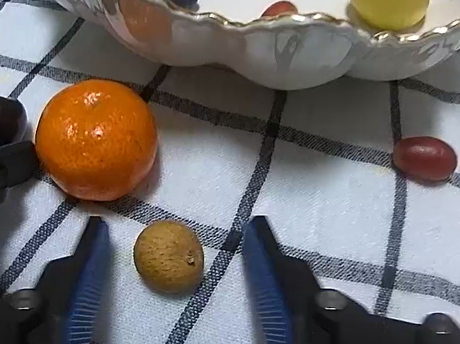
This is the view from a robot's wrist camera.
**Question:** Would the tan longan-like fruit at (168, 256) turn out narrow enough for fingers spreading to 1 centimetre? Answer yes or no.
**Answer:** no

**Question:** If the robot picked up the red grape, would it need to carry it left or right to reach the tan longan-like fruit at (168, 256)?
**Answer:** left

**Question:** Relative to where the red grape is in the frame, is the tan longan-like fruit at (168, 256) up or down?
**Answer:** down

